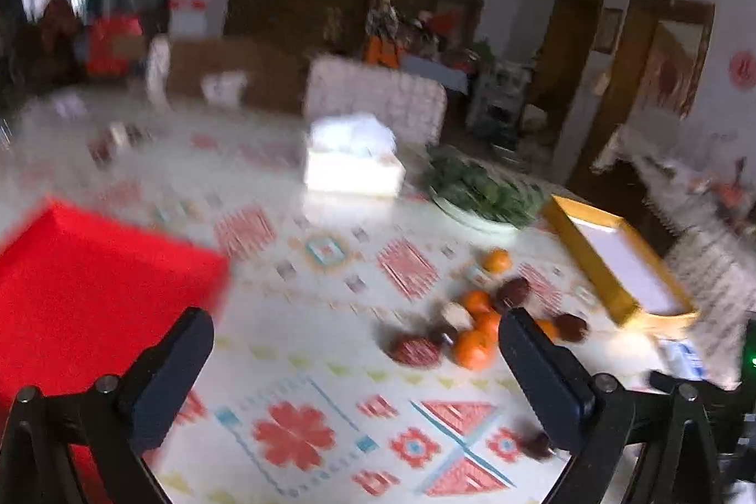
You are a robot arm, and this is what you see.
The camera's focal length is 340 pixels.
The span of the tissue box at column 329, row 171 along its longest direction is 14 cm.
From the image, the width of the tissue box at column 329, row 171 is estimated at 5 cm.
Measured in 3D, the distance from the gold box at column 558, row 210 to the tissue box at column 329, row 171 is 41 cm.
